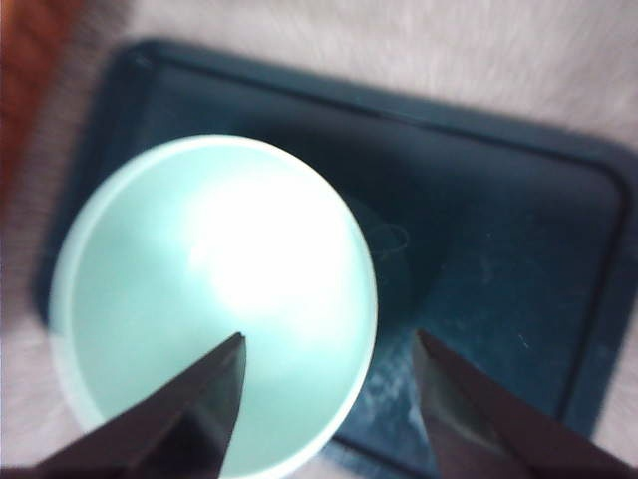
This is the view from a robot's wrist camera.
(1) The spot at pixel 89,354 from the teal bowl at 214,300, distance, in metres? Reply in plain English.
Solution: Between the spot at pixel 89,354 and the teal bowl at 214,300, the distance is 0.056 metres.
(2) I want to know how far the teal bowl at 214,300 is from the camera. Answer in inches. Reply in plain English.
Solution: In camera coordinates, the teal bowl at 214,300 has a depth of 8.2 inches.
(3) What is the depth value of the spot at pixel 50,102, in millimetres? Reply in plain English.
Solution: Along the camera's viewing axis, the spot at pixel 50,102 is 253 millimetres out.
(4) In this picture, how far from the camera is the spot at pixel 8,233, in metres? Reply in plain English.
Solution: Looking through the camera, the spot at pixel 8,233 is about 0.252 metres away.
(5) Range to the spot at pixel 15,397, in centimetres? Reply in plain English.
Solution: The range from the camera to the spot at pixel 15,397 is 24.3 centimetres.
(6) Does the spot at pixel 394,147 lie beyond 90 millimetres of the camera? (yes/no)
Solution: Yes
